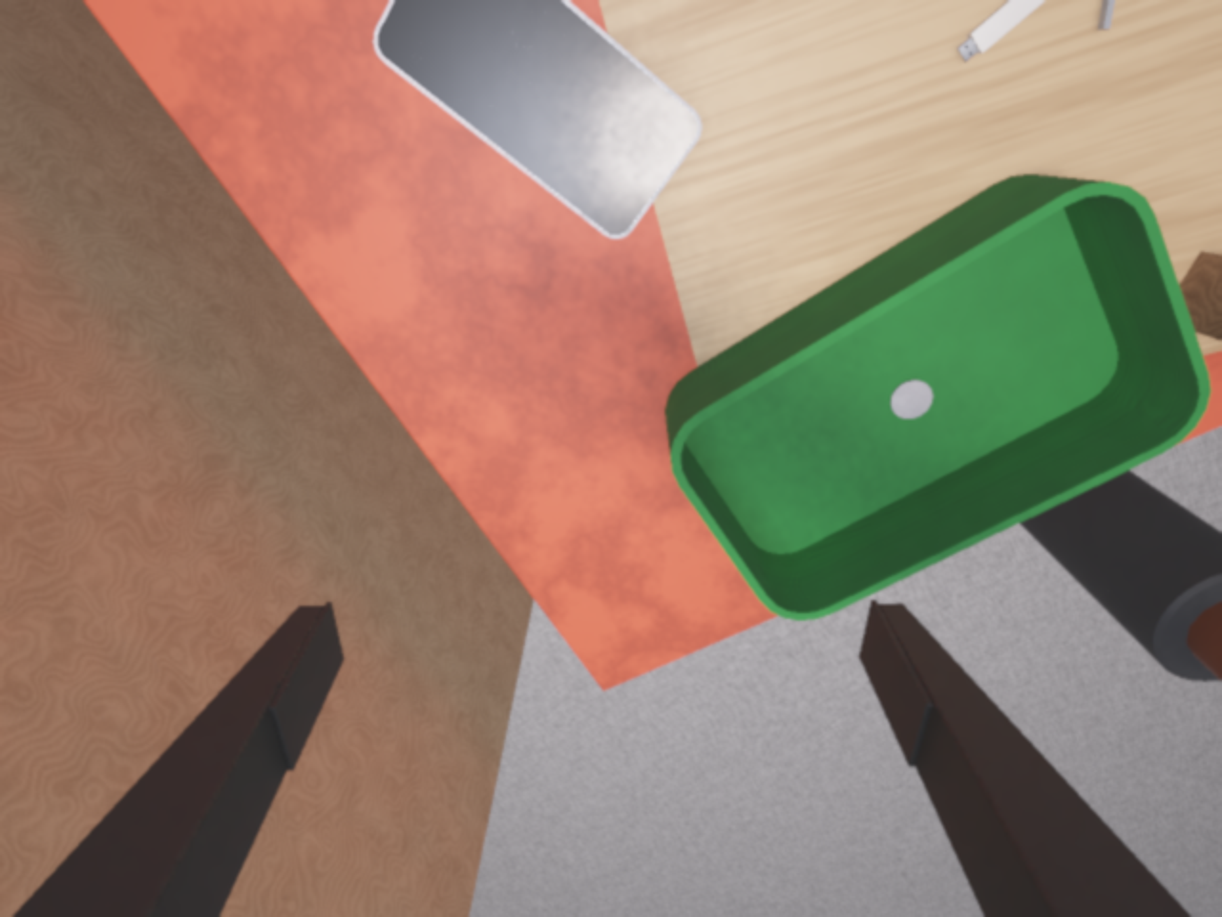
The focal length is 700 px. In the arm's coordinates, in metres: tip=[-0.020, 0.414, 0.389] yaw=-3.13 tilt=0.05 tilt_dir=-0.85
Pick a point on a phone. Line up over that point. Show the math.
Phone: pixel (547, 98)
Going straight down, the gripper lands at: (621, 279)
Offset right in the image ≈ -0.037 m
Offset up in the image ≈ 0.087 m
Image right, in the arm's axes = (cos(yaw), sin(yaw)) = (cos(-3.13), sin(-3.13)) = (-1.000, -0.012)
Image up, in the arm's axes = (-sin(yaw), cos(yaw)) = (0.012, -1.000)
Move = offset right * image right + offset up * image up = -0.037 * (-1.000, -0.012) + 0.087 * (0.012, -1.000) = (0.038, -0.087) m
New position = tip + move = (-0.020, 0.414) + (0.038, -0.087) = (0.018, 0.327) m
Distance to move = sqrt(0.038^2 + (-0.087)^2) = 0.095 m
Lined up to begin with (within 0.02 m)? 0.095 >= 0.02, so no
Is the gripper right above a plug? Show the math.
Plug: pixel (995, 27)
Going straight down, the gripper lands at: (621, 279)
Offset right in the image ≈ 0.172 m
Offset up in the image ≈ 0.117 m
Image right, in the arm's axes = (cos(yaw), sin(yaw)) = (cos(-3.13), sin(-3.13)) = (-1.000, -0.012)
Image up, in the arm's axes = (-sin(yaw), cos(yaw)) = (0.012, -1.000)
Move = offset right * image right + offset up * image up = 0.172 * (-1.000, -0.012) + 0.117 * (0.012, -1.000) = (-0.171, -0.119) m
New position = tip + move = (-0.020, 0.414) + (-0.171, -0.119) = (-0.191, 0.295) m
Distance to move = sqrt((-0.171)^2 + (-0.119)^2) = 0.208 m
Lined up (within 0.02 m)? 0.208 >= 0.02, so no
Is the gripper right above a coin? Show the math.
Coin: pixel (911, 398)
Going straight down, the gripper lands at: (621, 279)
Offset right in the image ≈ 0.167 m
Offset up in the image ≈ -0.065 m
Image right, in the arm's axes = (cos(yaw), sin(yaw)) = (cos(-3.13), sin(-3.13)) = (-1.000, -0.012)
Image up, in the arm's axes = (-sin(yaw), cos(yaw)) = (0.012, -1.000)
Move = offset right * image right + offset up * image up = 0.167 * (-1.000, -0.012) + (-0.065) * (0.012, -1.000) = (-0.168, 0.063) m
New position = tip + move = (-0.020, 0.414) + (-0.168, 0.063) = (-0.188, 0.477) m
Distance to move = sqrt((-0.168)^2 + 0.063^2) = 0.179 m
Lined up (within 0.02 m)? 0.179 >= 0.02, so no
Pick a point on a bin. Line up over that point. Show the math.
Bin: pixel (999, 362)
Going straight down, the gripper lands at: (621, 279)
Offset right in the image ≈ 0.214 m
Offset up in the image ≈ -0.043 m
Image right, in the arm's axes = (cos(yaw), sin(yaw)) = (cos(-3.13), sin(-3.13)) = (-1.000, -0.012)
Image up, in the arm's axes = (-sin(yaw), cos(yaw)) = (0.012, -1.000)
Move = offset right * image right + offset up * image up = 0.214 * (-1.000, -0.012) + (-0.043) * (0.012, -1.000) = (-0.215, 0.040) m
New position = tip + move = (-0.020, 0.414) + (-0.215, 0.040) = (-0.235, 0.454) m
Distance to move = sqrt((-0.215)^2 + 0.040^2) = 0.219 m
Lined up to begin with (within 0.02 m)? 0.219 >= 0.02, so no
